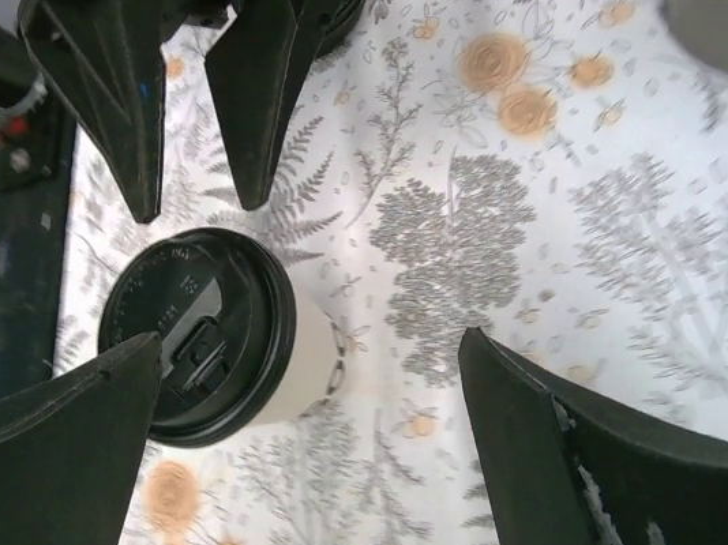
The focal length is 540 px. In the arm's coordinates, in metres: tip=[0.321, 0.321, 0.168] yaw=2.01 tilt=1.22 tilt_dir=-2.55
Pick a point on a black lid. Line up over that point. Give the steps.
Black lid: at (207, 288)
Where the gripper would land: (423, 397)
Offset right in the image ≈ -0.059 m
Offset up in the image ≈ 0.033 m
Image right, in the arm's axes = (cos(yaw), sin(yaw)) = (cos(2.01), sin(2.01)) = (-0.425, 0.905)
Image up, in the arm's axes = (-sin(yaw), cos(yaw)) = (-0.905, -0.425)
Move = offset right × image right + offset up × image up = -0.059 × (-0.425, 0.905) + 0.033 × (-0.905, -0.425) = (-0.005, -0.067) m
Target = tip + move = (0.321, 0.321) + (-0.005, -0.067) = (0.316, 0.254) m
Distance to move = √((-0.005)² + (-0.067)²) = 0.067 m
Lined up before moving (within 0.02 m)? 0.067 ≥ 0.02, so no
